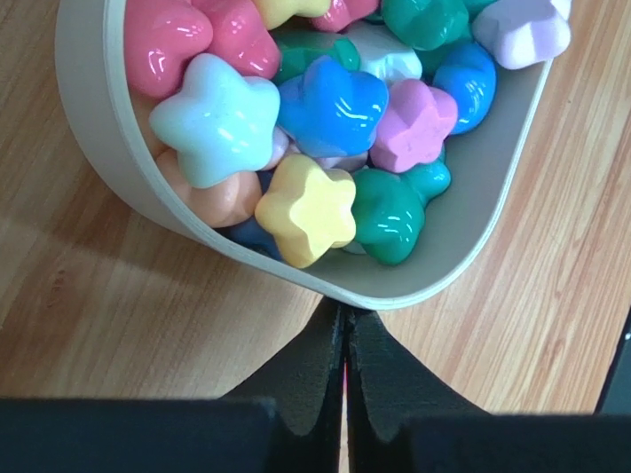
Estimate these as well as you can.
(1) Next: depth of the spot at (391, 270) minus depth of the spot at (28, 402). I need it in centimetres.
Solution: Around 10.2 cm.
(2) For this image, determine the depth of the spot at (53, 229). I need it in centimetres.
Solution: Around 12.4 cm.
(3) Does the spot at (554, 331) appear deeper in the image than the spot at (380, 301)? Write 1 for yes and 0 for no.
Solution: 1
(4) what is distance of the spot at (388, 174) to the camera
I need it in centimetres.
Solution: Around 13.4 cm.
(5) the depth at the spot at (40, 232)? I need it in centimetres.
Solution: Around 12.3 cm.
